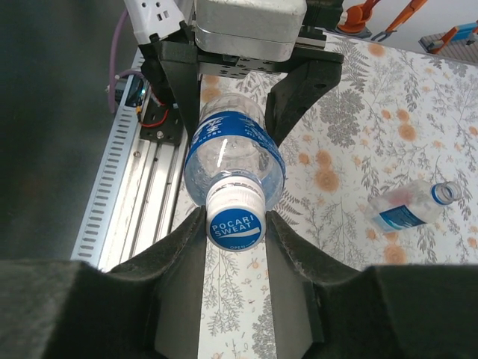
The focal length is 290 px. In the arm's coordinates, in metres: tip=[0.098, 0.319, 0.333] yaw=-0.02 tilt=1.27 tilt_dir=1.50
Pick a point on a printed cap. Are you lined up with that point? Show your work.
Printed cap: pixel (236, 224)
Going straight down, the gripper lands at: (237, 216)
Offset right in the picture ≈ -0.003 m
Offset up in the picture ≈ -0.007 m
Picture right, in the arm's axes = (cos(yaw), sin(yaw)) = (cos(-0.02), sin(-0.02)) = (1.000, -0.020)
Picture up, in the arm's axes = (-sin(yaw), cos(yaw)) = (0.020, 1.000)
Move = offset right × picture right + offset up × picture up = -0.003 × (1.000, -0.020) + (-0.007) × (0.020, 1.000) = (-0.003, -0.007) m
Goal = tip + move = (0.098, 0.319) + (-0.003, -0.007) = (0.095, 0.312) m
Distance to move = √((-0.003)² + (-0.007)²) = 0.008 m
Lined up (within 0.02 m)? 0.008 < 0.02, so yes
